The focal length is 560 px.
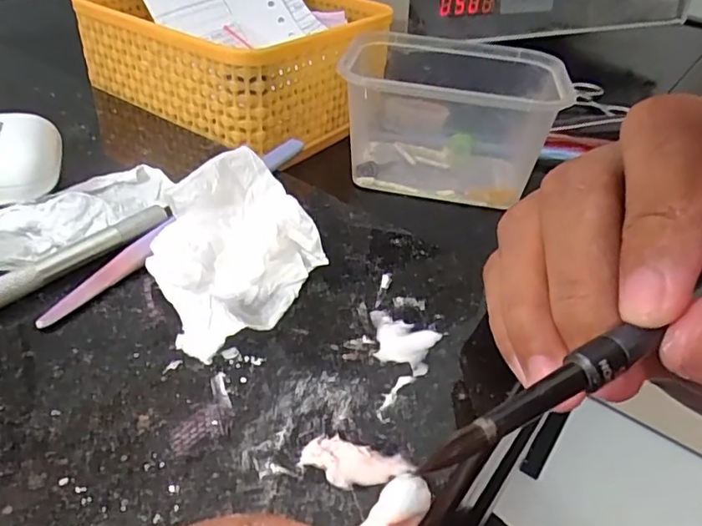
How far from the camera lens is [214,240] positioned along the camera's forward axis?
0.182m

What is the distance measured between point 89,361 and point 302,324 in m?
0.060

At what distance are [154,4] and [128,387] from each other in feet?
0.840

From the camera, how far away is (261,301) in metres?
0.170

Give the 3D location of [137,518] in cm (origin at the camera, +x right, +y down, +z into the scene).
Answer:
(-4.5, 5.4, 11.8)

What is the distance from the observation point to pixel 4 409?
0.449 feet

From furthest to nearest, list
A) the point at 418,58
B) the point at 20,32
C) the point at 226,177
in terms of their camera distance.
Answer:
the point at 20,32 > the point at 418,58 > the point at 226,177

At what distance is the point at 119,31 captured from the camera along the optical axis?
10.69 inches

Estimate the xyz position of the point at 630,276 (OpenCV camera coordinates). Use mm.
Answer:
(60, 3, 119)

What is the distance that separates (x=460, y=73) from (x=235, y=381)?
0.219m

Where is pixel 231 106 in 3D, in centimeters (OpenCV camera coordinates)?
(-5.5, -7.1, 25.3)

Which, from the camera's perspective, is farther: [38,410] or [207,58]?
[207,58]

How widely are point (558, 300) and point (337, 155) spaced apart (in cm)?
20.8

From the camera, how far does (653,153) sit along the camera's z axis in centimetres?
11.9

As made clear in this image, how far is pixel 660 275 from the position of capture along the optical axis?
114 millimetres

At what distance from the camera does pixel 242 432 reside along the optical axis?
0.137 m

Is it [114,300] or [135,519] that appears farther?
[114,300]

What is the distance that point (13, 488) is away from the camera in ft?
0.397

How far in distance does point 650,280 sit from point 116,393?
0.423ft

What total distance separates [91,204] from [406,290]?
11.7 cm

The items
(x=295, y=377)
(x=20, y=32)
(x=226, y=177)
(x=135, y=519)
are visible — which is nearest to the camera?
(x=135, y=519)

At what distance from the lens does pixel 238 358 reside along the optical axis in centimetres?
15.6

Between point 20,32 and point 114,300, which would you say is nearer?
point 114,300
